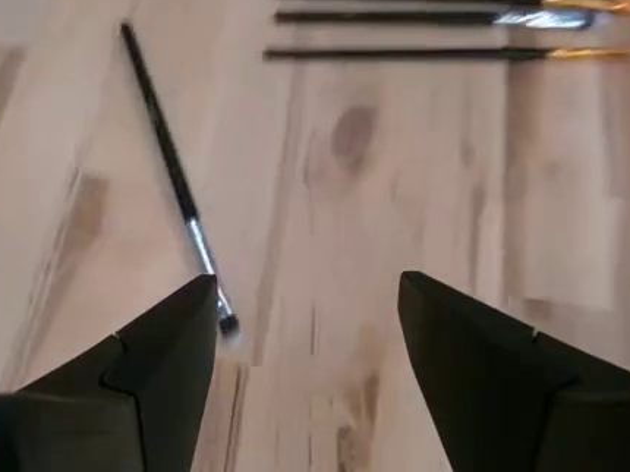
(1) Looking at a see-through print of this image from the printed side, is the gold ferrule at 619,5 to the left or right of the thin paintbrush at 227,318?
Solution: right
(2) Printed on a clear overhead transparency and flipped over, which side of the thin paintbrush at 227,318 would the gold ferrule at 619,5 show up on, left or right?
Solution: left
